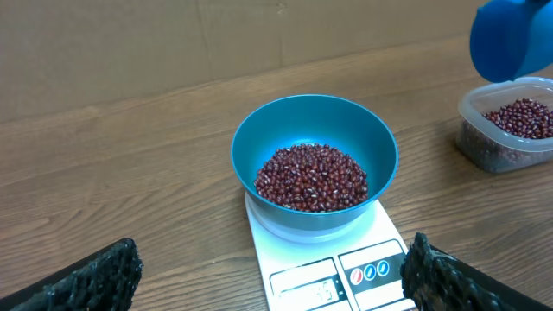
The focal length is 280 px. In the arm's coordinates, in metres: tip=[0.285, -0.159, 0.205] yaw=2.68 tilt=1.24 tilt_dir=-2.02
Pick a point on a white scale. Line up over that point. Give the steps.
White scale: at (331, 268)
Spot straight below the gripper: below the image
Error right in the image ≈ 0.050 m
Error up in the image ≈ 0.077 m
Image right, in the arm's axes = (cos(yaw), sin(yaw)) = (cos(2.68), sin(2.68)) = (-0.895, 0.445)
Image up, in the arm's axes = (-sin(yaw), cos(yaw)) = (-0.445, -0.895)
Move = error right * image right + error up * image up = 0.050 * (-0.895, 0.445) + 0.077 * (-0.445, -0.895) = (-0.079, -0.047) m
New position = tip + move = (0.285, -0.159) + (-0.079, -0.047) = (0.206, -0.206) m
Length of the move = sqrt((-0.079)^2 + (-0.047)^2) = 0.092 m
Already lined up (within 0.02 m)? 0.092 >= 0.02, so no
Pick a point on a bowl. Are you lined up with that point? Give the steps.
Bowl: at (308, 117)
Spot straight below the gripper: below the image
Error right in the image ≈ 0.034 m
Error up in the image ≈ 0.245 m
Image right, in the arm's axes = (cos(yaw), sin(yaw)) = (cos(2.68), sin(2.68)) = (-0.895, 0.445)
Image up, in the arm's axes = (-sin(yaw), cos(yaw)) = (-0.445, -0.895)
Move = error right * image right + error up * image up = 0.034 * (-0.895, 0.445) + 0.245 * (-0.445, -0.895) = (-0.139, -0.204) m
New position = tip + move = (0.285, -0.159) + (-0.139, -0.204) = (0.146, -0.363) m
Length of the move = sqrt((-0.139)^2 + (-0.204)^2) = 0.247 m
Lined up (within 0.02 m)? 0.247 >= 0.02, so no
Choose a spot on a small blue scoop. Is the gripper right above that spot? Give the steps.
Small blue scoop: at (511, 33)
Spot straight below the gripper: below the image
Error right in the image ≈ 0.234 m
Error up in the image ≈ 0.245 m
Image right, in the arm's axes = (cos(yaw), sin(yaw)) = (cos(2.68), sin(2.68)) = (-0.895, 0.445)
Image up, in the arm's axes = (-sin(yaw), cos(yaw)) = (-0.445, -0.895)
Move = error right * image right + error up * image up = 0.234 * (-0.895, 0.445) + 0.245 * (-0.445, -0.895) = (-0.318, -0.115) m
New position = tip + move = (0.285, -0.159) + (-0.318, -0.115) = (-0.033, -0.274) m
Length of the move = sqrt((-0.318)^2 + (-0.115)^2) = 0.338 m
Lined up (within 0.02 m)? 0.338 >= 0.02, so no
